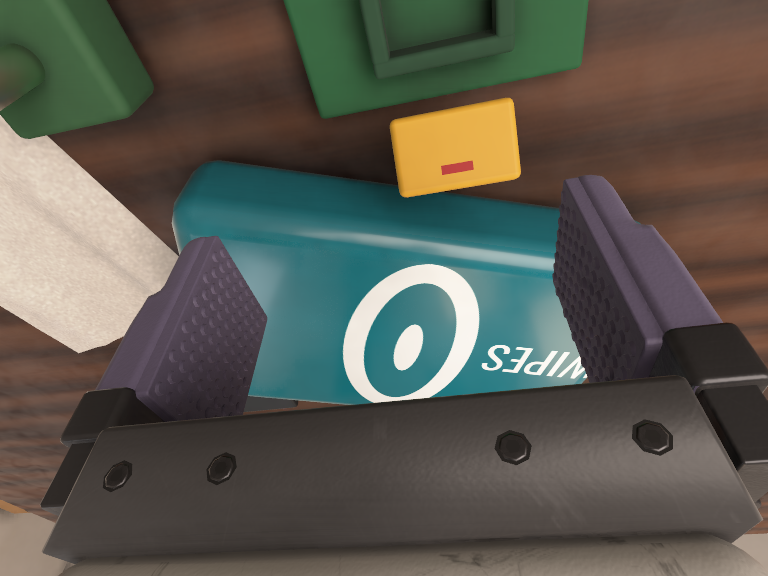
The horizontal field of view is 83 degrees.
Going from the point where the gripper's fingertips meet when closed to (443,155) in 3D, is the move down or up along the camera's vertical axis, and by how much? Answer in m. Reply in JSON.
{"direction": "up", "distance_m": 0.050}

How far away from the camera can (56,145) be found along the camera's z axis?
0.821 feet

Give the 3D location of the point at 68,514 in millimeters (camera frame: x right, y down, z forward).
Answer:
(-48, 34, 66)

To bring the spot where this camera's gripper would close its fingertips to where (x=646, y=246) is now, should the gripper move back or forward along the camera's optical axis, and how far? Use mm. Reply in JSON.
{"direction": "back", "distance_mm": 43}

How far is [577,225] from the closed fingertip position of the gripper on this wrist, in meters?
0.052

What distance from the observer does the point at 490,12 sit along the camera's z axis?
190 millimetres

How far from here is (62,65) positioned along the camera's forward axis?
0.179m

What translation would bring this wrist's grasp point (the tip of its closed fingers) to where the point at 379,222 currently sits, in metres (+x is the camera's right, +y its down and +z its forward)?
(-0.005, -0.025, 0.097)

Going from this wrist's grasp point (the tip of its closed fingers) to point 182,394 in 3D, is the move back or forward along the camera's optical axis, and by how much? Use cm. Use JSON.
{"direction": "back", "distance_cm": 3.1}

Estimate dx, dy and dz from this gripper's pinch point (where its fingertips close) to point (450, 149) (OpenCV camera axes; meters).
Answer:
(0.027, -0.053, 0.062)

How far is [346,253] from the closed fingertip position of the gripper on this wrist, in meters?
0.099

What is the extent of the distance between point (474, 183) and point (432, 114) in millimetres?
35

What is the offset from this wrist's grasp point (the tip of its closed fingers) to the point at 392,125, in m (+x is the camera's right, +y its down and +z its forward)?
(0.001, -0.064, 0.064)

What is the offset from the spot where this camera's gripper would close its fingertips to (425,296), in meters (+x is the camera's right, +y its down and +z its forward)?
(0.021, 0.014, 0.119)

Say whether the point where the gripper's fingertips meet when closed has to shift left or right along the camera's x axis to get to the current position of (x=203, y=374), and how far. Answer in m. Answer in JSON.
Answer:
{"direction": "left", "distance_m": 0.048}

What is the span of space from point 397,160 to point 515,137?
0.052 m

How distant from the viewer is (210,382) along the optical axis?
11.2cm

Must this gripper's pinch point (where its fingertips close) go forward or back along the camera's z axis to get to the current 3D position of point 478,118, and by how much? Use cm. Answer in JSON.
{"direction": "forward", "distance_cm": 5.8}

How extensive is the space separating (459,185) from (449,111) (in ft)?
0.105

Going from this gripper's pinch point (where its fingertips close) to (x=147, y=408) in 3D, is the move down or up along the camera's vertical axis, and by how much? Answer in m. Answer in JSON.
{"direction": "down", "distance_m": 0.034}
